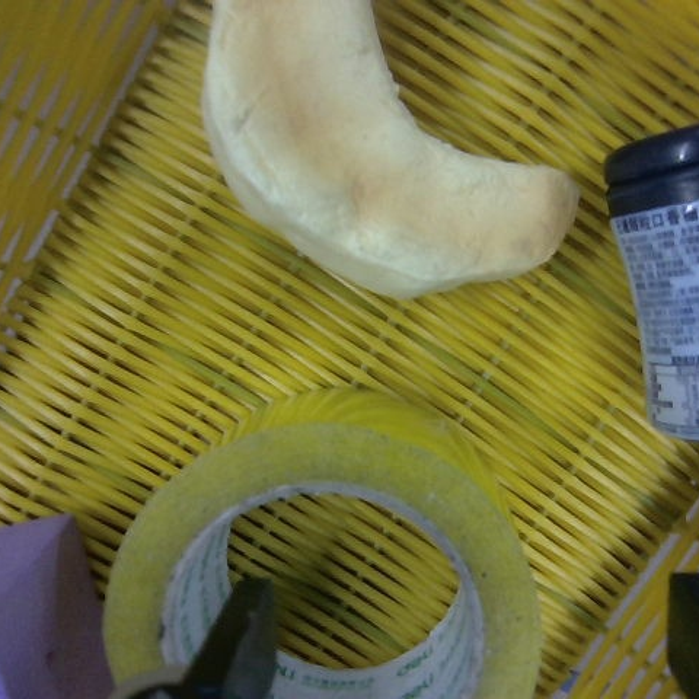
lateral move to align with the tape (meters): 0.022 left
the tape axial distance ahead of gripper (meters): 0.009
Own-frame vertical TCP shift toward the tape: up
